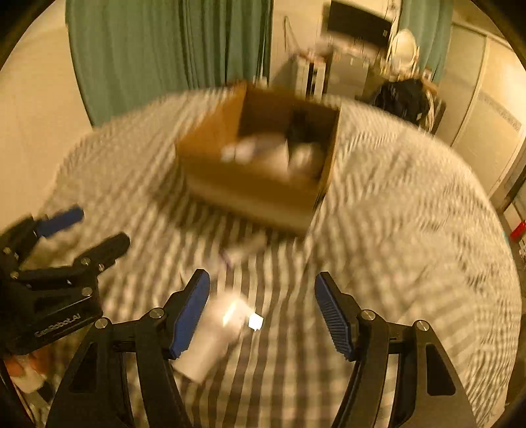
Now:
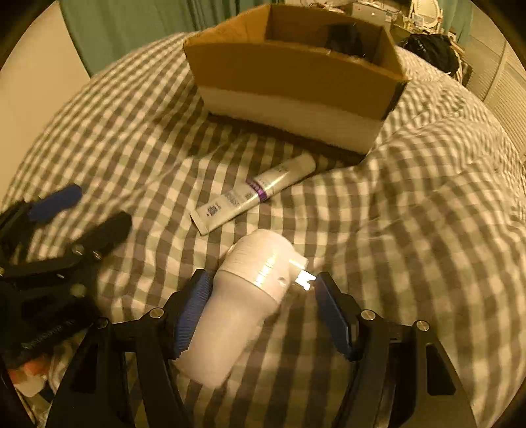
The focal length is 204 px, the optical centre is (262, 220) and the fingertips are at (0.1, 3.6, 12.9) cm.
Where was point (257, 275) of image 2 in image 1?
[224, 316]
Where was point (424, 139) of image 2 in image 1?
[355, 216]
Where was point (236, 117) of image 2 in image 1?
[212, 203]
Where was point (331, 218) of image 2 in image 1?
[274, 282]
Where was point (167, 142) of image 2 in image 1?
[160, 215]
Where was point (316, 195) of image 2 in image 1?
[265, 266]
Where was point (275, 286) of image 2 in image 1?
[232, 324]
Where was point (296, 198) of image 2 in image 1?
[250, 268]
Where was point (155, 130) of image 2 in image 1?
[151, 205]
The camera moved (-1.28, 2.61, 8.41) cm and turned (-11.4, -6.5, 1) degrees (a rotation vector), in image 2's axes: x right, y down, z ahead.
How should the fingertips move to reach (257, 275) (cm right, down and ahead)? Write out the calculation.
Same point in image 1: (224, 316)
Lens distortion: small
Corrected for the turn = (224, 316) rotated by (11.4, 6.5, -1) degrees = (251, 270)
Disparity in x = 251 − 257 = -6 px, too small to triangulate
Depth by eye ≈ 10.8 cm
Right of the camera = (x − centre x) × depth ÷ focal length = (257 − 262) × 10.8 ÷ 204 = -0.3 cm
Down from the camera = (y − centre y) × depth ÷ focal length = (275 − 220) × 10.8 ÷ 204 = 2.9 cm
From the fingertips = (right, down, depth) − fingertips = (-0.3, 2.9, 10.8) − (0.1, 3.6, 12.9) = (-0.4, -0.7, -2.1) cm
Between the fingers? maybe
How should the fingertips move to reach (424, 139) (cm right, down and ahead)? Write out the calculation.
Same point in image 1: (355, 216)
Lens distortion: too large to triangulate
Depth by eye ≈ 14.0 cm
Right of the camera ≈ 16.1 cm
Down from the camera ≈ -8.0 cm
From the fingertips = (right, down, depth) − fingertips = (16.1, -8.0, 14.0) − (0.1, 3.6, 12.9) = (16.0, -11.6, 1.1) cm
Between the fingers? no
